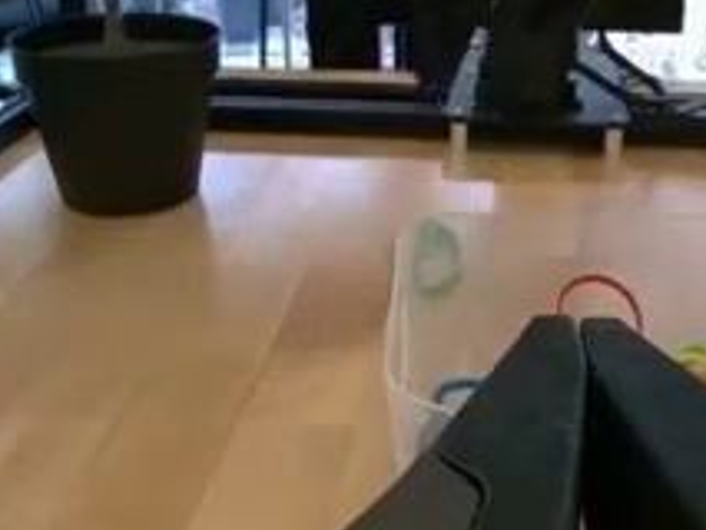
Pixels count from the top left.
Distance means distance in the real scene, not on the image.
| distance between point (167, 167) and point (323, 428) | 25.3 centimeters |
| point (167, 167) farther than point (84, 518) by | 24.6 centimeters |
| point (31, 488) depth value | 40.2 centimeters |
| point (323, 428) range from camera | 43.0 centimeters |
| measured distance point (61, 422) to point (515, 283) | 22.6 centimeters |
